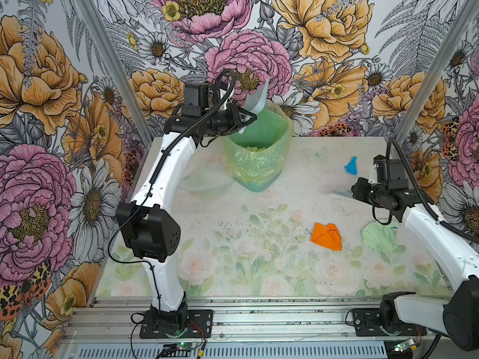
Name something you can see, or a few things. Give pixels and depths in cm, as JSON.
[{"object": "dark blue paper scrap", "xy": [351, 168], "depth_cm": 111.5}, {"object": "large orange crumpled paper", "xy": [328, 236], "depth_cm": 92.2}, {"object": "green trash bin", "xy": [257, 165], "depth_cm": 83.2}]
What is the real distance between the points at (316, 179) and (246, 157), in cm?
39.1
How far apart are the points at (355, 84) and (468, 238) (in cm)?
74.2
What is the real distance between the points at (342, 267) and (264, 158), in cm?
44.4
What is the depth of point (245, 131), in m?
0.75
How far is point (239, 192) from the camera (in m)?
1.04
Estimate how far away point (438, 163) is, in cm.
101.0
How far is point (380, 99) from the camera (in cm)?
111.5
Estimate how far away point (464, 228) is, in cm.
88.9
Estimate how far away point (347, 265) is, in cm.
86.5
